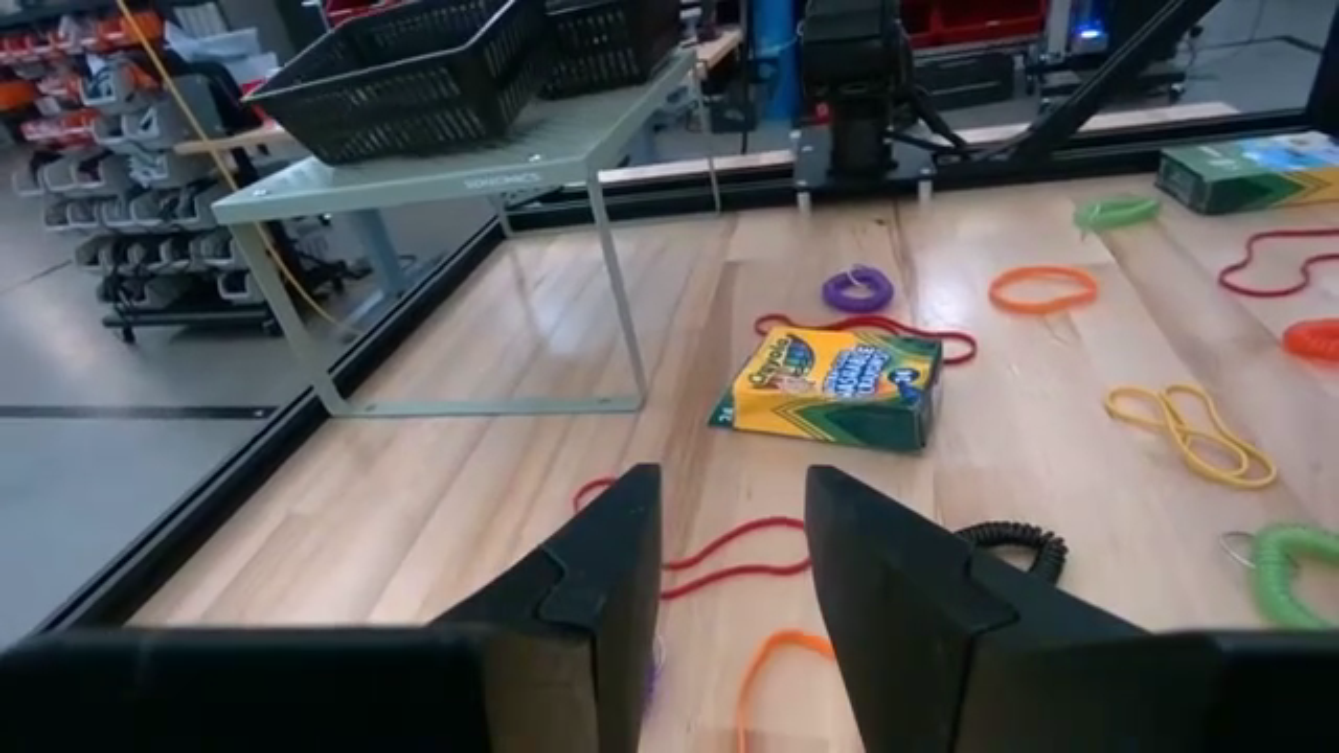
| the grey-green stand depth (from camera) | 37 centimeters. |
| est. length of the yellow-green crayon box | 10 centimeters. |
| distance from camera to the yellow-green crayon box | 35 centimeters. |
